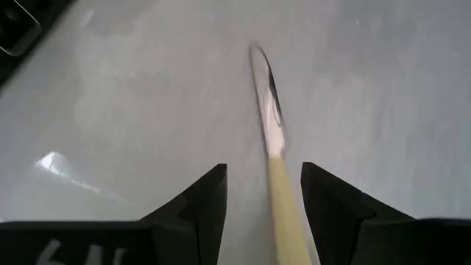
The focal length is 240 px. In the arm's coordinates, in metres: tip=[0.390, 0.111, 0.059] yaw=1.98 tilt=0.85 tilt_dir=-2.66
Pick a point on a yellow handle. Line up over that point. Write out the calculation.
Yellow handle: at (285, 210)
Where the gripper would land: (261, 202)
Offset right in the image ≈ 0.015 m
Offset up in the image ≈ -0.005 m
Image right, in the arm's axes = (cos(yaw), sin(yaw)) = (cos(1.98), sin(1.98)) = (-0.398, 0.917)
Image up, in the arm's axes = (-sin(yaw), cos(yaw)) = (-0.917, -0.398)
Move = offset right * image right + offset up * image up = 0.015 * (-0.398, 0.917) + (-0.005) * (-0.917, -0.398) = (-0.001, 0.016) m
Goal = tip + move = (0.390, 0.111) + (-0.001, 0.016) = (0.389, 0.127) m
Length of the move = sqrt((-0.001)^2 + 0.016^2) = 0.016 m
Lined up before moving (within 0.02 m)? 0.016 < 0.02, so yes
